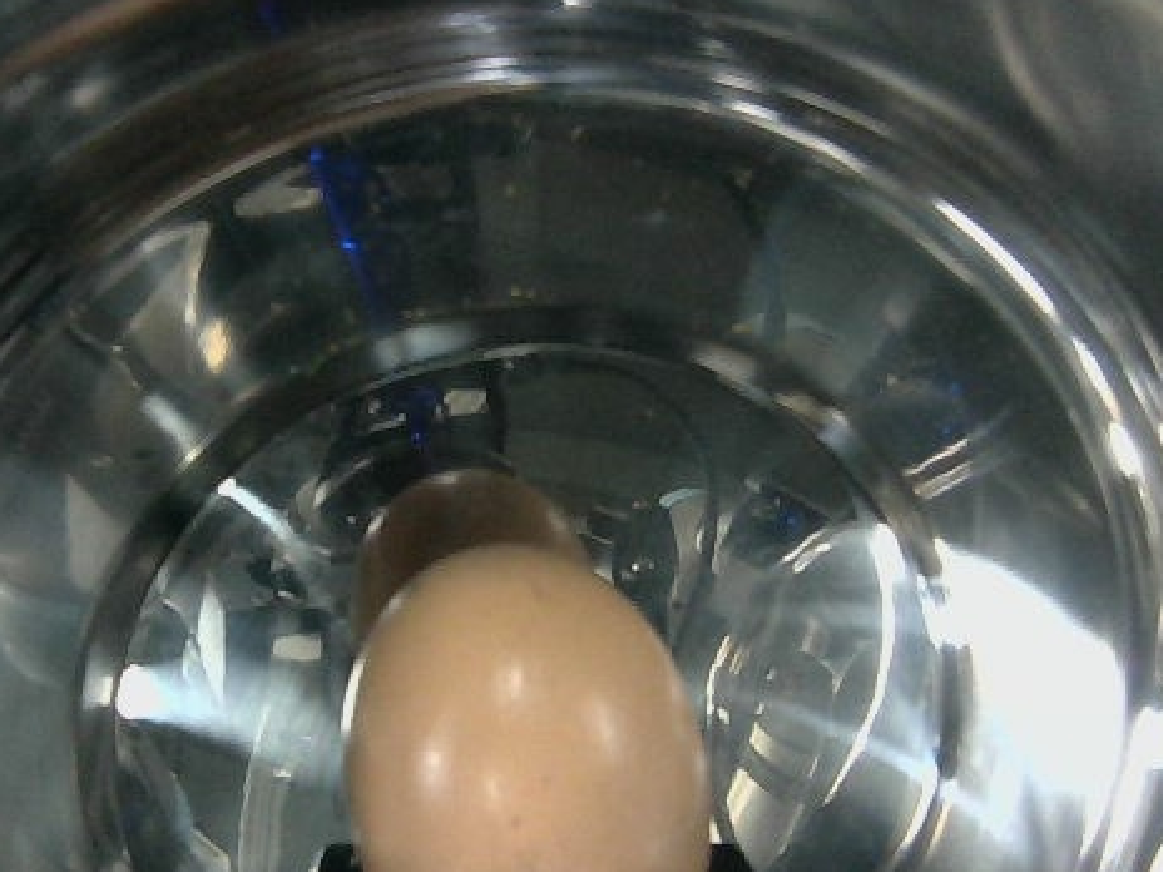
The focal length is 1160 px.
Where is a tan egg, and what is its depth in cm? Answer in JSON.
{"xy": [527, 775], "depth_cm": 12.8}
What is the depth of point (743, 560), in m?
0.168
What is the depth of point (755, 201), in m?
0.143
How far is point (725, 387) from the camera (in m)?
0.161
